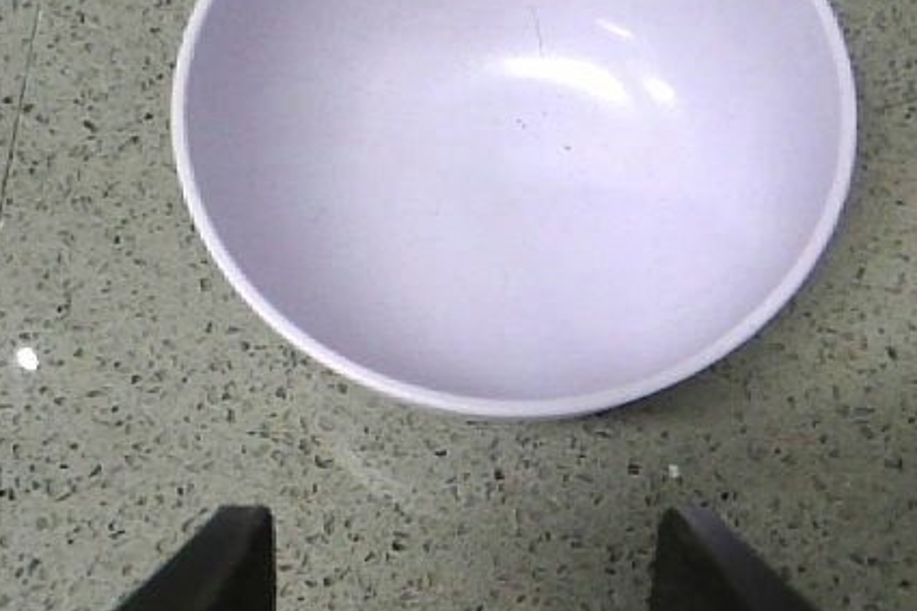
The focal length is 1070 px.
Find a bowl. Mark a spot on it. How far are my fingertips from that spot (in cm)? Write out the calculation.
Where the fingertips would meet: pixel (468, 589), depth ≈ 12.0 cm
Bowl: pixel (514, 119), depth ≈ 26.4 cm
Forward = object depth - fingertip depth = 26.4 - 12.0 = 14.4 cm
Right of the fingertips ≈ 1.1 cm
Down from the fingertips ≈ -8.0 cm
Distance = √(forward² + right² + down²) = √(14.4² + 1.1² + (-8.0)²) = 16.5 cm
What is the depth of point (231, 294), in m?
0.259
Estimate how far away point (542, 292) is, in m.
0.246
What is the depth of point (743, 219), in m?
0.228
